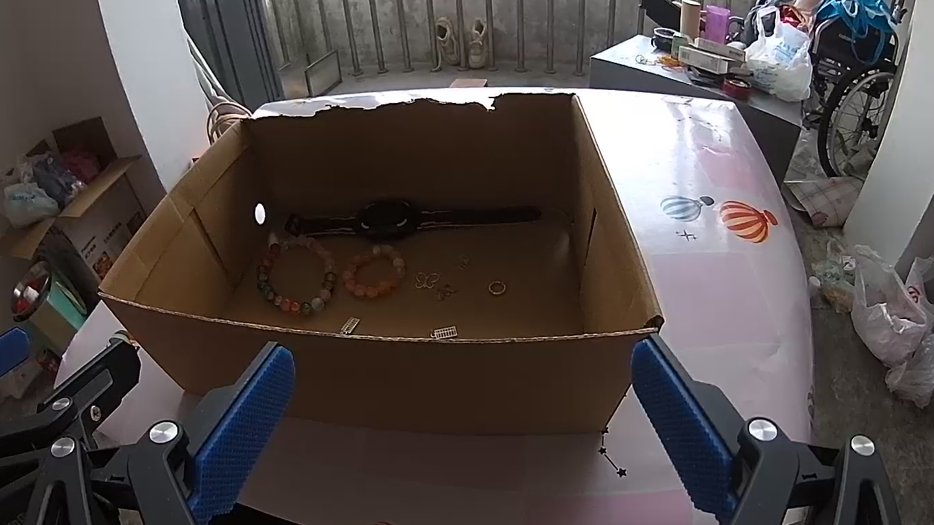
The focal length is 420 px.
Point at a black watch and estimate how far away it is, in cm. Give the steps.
Position in the image: (390, 214)
Edge pixels: (285, 230), (532, 205)
Size in pixels = sqrt((532 - 285)**2 + (230 - 205)**2) = 248 px
Physical size ~ 23.3 cm
Depth = focal length * physical size / size in pixels = 420 * 23.3 / 248 = 39.5 cm
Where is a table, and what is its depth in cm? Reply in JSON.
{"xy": [724, 295], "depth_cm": 29.0}
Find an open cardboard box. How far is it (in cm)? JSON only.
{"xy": [395, 378], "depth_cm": 18.0}
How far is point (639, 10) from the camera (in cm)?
170.8
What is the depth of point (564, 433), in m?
0.22
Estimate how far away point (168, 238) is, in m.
0.25
